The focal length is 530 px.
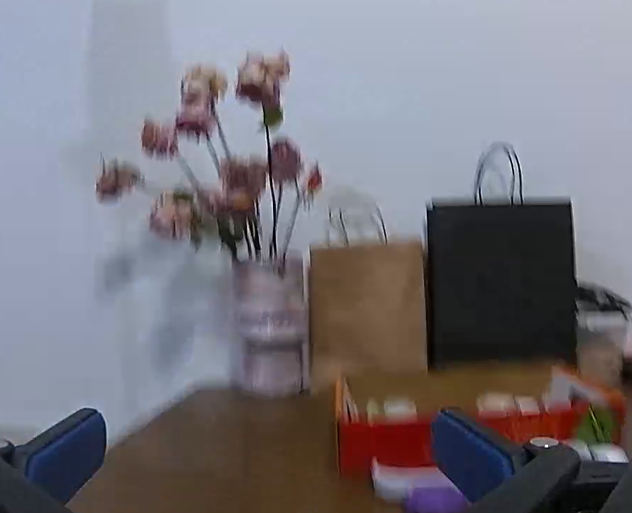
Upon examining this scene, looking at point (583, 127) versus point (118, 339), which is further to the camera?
point (118, 339)

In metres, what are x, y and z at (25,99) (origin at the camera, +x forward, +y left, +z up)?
(1.087, 0.686, 0.389)

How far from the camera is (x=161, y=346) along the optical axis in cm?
103.7

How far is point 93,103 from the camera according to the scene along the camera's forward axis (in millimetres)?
1061

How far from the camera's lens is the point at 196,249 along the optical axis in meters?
1.018

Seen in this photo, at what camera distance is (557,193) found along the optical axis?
93.3 centimetres

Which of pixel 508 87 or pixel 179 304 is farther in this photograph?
pixel 179 304

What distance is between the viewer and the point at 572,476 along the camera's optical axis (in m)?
0.083

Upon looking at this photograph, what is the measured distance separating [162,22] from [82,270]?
0.576 m

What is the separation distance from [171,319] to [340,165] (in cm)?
45.4

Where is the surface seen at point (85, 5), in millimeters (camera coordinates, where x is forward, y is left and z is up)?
(1069, 534, 610)

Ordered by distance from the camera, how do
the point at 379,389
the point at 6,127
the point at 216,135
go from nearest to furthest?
the point at 379,389 < the point at 216,135 < the point at 6,127

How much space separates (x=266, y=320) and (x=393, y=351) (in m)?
0.224

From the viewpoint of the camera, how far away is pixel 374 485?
496mm

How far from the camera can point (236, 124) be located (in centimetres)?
101.7

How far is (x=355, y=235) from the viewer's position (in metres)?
0.984

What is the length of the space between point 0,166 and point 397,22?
3.151 ft

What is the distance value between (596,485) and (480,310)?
0.797m

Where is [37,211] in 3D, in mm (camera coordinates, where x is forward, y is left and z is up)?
(1079, 631, 109)

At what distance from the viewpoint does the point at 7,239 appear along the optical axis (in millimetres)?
1090

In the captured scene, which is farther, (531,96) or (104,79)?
(104,79)

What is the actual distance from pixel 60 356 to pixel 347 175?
0.739 m

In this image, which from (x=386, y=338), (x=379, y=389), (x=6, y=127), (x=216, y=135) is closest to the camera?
(x=379, y=389)
